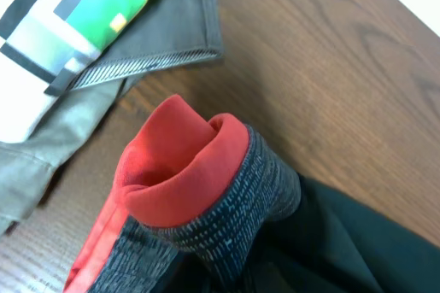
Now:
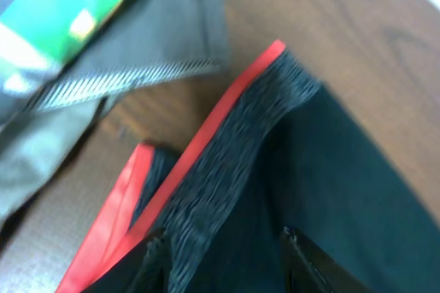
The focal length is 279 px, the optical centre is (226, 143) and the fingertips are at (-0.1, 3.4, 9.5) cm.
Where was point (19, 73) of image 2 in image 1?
[74, 57]
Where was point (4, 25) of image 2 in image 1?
[69, 24]
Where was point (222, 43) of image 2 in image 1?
[217, 37]
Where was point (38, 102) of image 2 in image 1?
[78, 81]
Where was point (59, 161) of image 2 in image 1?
[92, 128]
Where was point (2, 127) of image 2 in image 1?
[57, 99]
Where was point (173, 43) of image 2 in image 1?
[179, 37]
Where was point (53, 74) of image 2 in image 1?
[93, 60]
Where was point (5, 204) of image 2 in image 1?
[55, 159]
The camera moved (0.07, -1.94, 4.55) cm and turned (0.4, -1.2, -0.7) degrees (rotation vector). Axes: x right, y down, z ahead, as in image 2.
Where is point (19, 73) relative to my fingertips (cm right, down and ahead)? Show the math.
Match in image 1: (74, 57)
Lens distortion: small
With the camera's turn undone = (74, 57) rotated by (-0.4, 1.2, 0.7) degrees = (83, 58)
Parallax in x = 83 - 19 = 64 px
Pixels from centre = 83 - 226 = -143 px
Depth = (focal length × move right - pixels from centre × move ahead) / parallax = (279 × 0.07 - (-143) × 4.55) / 64 = (19.53 - (-650.65)) / 64 = 670.18 / 64 = 10.5 cm
Right of the camera = (x - centre x) × depth / focal length = (19 - 226) × 10.5 / 279 = -7.8 cm
Down from the camera = (y - centre y) × depth / focal length = (73 - 143) × 10.5 / 279 = -2.6 cm
From the fingertips = (right, down, depth) - fingertips = (-7.8, -2.6, 10.5) - (-0.1, 3.4, 9.5) = (-7.7, -6.0, 1.0) cm
Between the fingers? no
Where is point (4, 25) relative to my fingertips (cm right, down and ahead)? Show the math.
Match in image 1: (69, 24)
Lens distortion: small
With the camera's turn undone = (69, 24) rotated by (-0.4, 1.2, 0.7) degrees = (78, 26)
Parallax in x = 78 - 4 = 74 px
Pixels from centre = 78 - 226 = -148 px
Depth = (focal length × move right - pixels from centre × move ahead) / parallax = (279 × 0.07 - (-148) × 4.55) / 74 = (19.53 - (-673.4)) / 74 = 692.93 / 74 = 9.4 cm
Right of the camera ≈ -7.6 cm
Down from the camera ≈ -4.0 cm
From the fingertips = (right, down, depth) - fingertips = (-7.6, -4.0, 9.4) - (-0.1, 3.4, 9.5) = (-7.5, -7.4, -0.1) cm
Between the fingers? no
